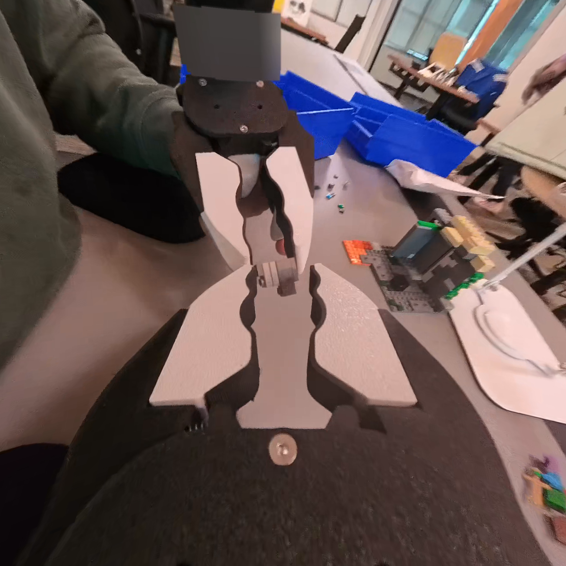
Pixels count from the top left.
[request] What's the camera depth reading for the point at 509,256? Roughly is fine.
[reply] The depth is 1978 mm.
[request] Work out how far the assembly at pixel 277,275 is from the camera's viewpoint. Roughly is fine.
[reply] Roughly 151 mm.
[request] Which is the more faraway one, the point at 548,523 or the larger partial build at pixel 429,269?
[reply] Probably the larger partial build at pixel 429,269.
